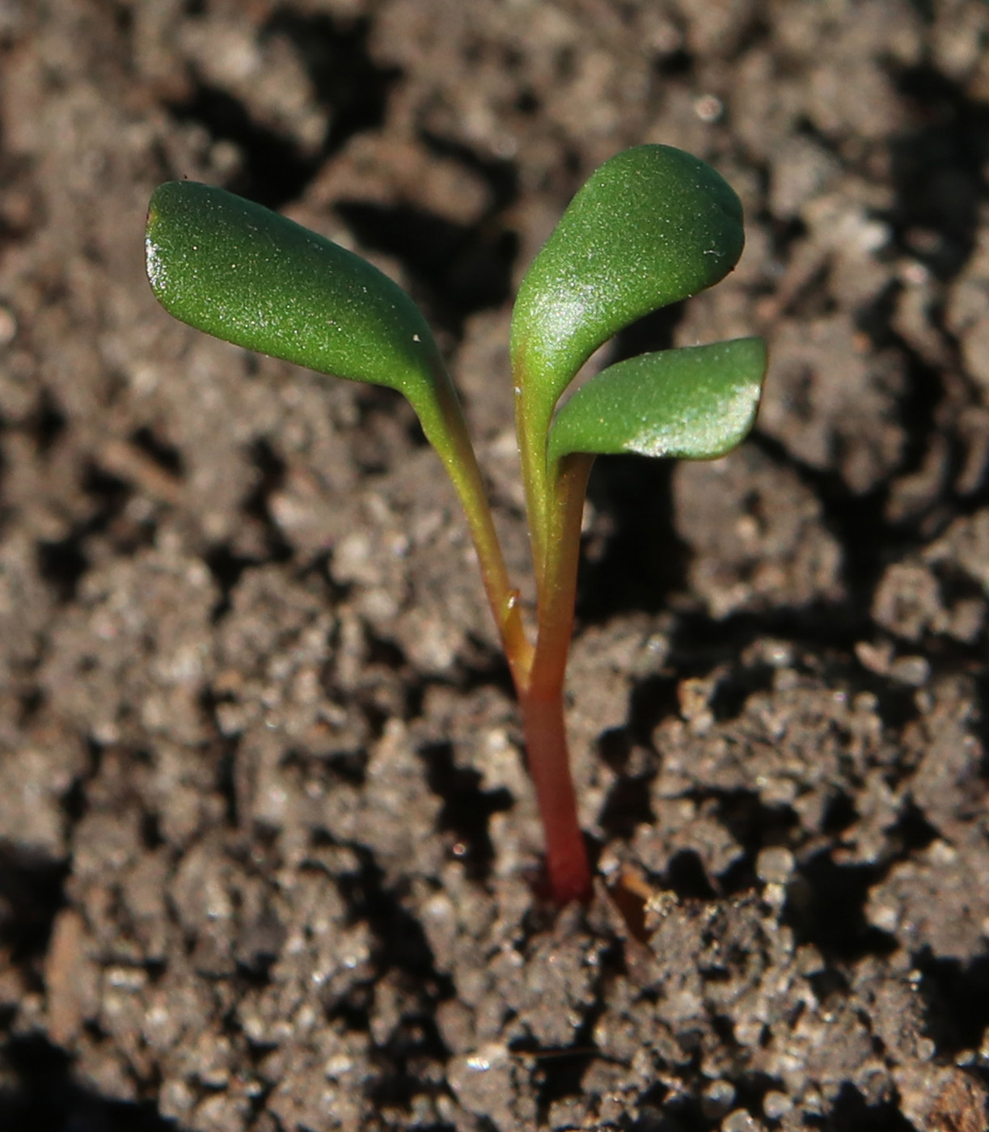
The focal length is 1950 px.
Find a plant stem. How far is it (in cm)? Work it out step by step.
Pixel: (550, 686)
Edges: (557, 900), (560, 462)
Apparent size = sqrt((560 - 557)^2 + (900 - 462)^2) = 438 px
Real size: about 1.5 cm
Depth = focal length * real size / apparent size = 1950 * 1.5 / 438 = 6.7 cm
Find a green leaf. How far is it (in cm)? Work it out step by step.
Pixel: (285, 292)
Edges: (150, 220), (444, 376)
Apparent size = sqrt((444 - 150)^2 + (376 - 220)^2) = 333 px
Real size: about 1.0 cm
Depth = focal length * real size / apparent size = 1950 * 1.0 / 333 = 5.9 cm
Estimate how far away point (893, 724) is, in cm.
7.3
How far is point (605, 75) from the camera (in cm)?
9.6
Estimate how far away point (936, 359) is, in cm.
8.5
